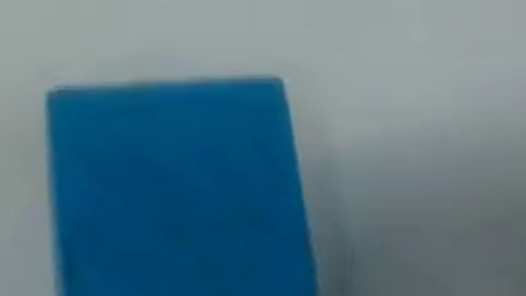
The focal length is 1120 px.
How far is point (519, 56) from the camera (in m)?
0.296
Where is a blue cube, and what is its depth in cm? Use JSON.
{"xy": [186, 263], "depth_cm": 21.8}
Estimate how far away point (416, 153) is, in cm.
28.4
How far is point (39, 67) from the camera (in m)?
0.287
